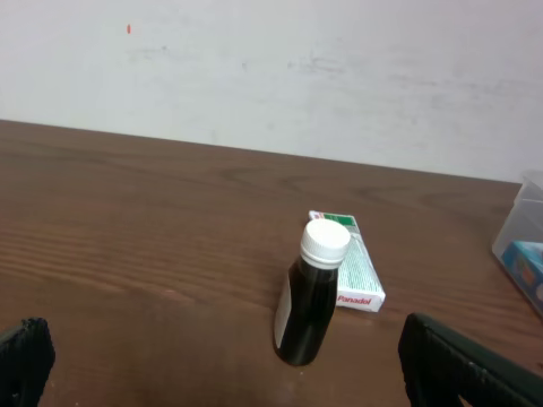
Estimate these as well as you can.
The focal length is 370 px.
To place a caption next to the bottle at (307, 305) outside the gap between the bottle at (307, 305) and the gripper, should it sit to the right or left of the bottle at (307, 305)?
right

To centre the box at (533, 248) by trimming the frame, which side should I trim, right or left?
left

